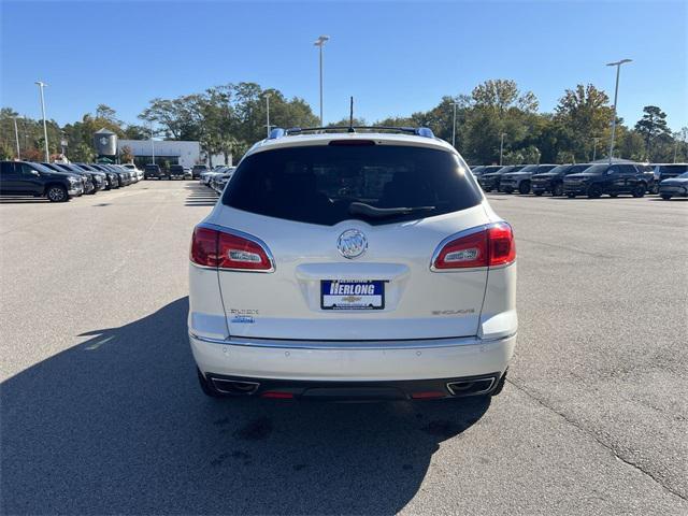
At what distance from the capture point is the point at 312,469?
9.86ft

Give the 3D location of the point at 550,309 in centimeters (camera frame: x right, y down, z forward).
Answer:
(253, 62, 625)

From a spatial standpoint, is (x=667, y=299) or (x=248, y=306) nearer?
(x=248, y=306)

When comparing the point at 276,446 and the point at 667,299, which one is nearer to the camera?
the point at 276,446

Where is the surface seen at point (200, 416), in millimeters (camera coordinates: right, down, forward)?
(-1012, 1118, 3607)

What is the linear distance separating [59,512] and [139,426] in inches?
33.8

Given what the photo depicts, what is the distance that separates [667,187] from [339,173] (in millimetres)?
30425

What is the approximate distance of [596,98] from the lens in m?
75.1

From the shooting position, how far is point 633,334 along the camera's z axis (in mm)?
5320

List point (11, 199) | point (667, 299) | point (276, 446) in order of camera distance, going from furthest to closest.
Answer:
1. point (11, 199)
2. point (667, 299)
3. point (276, 446)

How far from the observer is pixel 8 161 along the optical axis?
78.3ft

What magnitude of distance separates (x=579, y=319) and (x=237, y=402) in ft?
13.3

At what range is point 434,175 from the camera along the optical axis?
10.4ft

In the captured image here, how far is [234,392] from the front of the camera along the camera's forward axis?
297 centimetres

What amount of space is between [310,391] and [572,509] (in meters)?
1.48

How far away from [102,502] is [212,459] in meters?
0.63

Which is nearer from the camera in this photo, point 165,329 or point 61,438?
point 61,438

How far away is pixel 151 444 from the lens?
3221mm

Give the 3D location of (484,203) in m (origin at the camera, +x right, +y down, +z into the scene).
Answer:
(0.86, -0.33, 3.14)

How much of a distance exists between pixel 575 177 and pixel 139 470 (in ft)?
100

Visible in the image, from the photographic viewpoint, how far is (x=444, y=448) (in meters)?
3.22

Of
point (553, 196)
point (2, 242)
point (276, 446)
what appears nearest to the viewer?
point (276, 446)

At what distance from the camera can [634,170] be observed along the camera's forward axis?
30.1 meters
